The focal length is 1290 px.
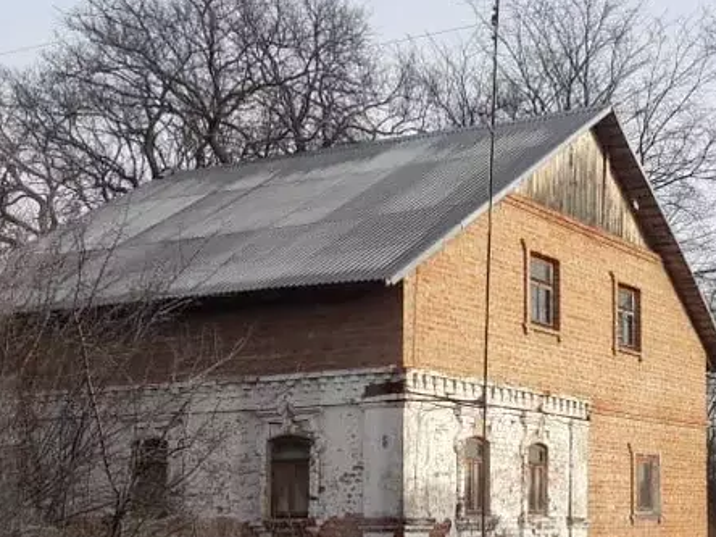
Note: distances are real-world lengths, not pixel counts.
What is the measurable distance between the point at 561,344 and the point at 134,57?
2080 cm

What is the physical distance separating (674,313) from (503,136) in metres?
4.90

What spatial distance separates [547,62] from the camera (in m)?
35.8

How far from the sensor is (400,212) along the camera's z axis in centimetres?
1785

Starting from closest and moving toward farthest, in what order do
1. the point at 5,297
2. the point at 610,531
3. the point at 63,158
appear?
the point at 5,297, the point at 610,531, the point at 63,158

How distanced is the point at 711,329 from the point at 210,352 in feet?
36.7

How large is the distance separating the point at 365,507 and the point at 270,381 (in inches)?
84.8

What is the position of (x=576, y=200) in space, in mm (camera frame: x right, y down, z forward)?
(3416, -1057, 20107)

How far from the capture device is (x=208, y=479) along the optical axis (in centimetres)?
1564

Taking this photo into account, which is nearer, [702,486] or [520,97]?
[702,486]

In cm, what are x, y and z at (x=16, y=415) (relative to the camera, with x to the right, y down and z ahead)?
(-206, 90, 792)

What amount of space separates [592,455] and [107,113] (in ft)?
67.9

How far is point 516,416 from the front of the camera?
1807cm

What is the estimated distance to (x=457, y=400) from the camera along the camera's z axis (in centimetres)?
1681

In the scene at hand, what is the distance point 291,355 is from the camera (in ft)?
54.8

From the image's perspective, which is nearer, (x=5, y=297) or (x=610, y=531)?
(x=5, y=297)

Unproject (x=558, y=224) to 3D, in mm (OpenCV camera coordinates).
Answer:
(3053, -662, 19540)

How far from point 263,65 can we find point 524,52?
7.25m

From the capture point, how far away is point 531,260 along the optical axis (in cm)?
1892

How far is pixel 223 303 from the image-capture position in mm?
17213

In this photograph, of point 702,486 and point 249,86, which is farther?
point 249,86

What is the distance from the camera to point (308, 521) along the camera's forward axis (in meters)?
16.3

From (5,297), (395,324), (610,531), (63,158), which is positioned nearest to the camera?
(5,297)
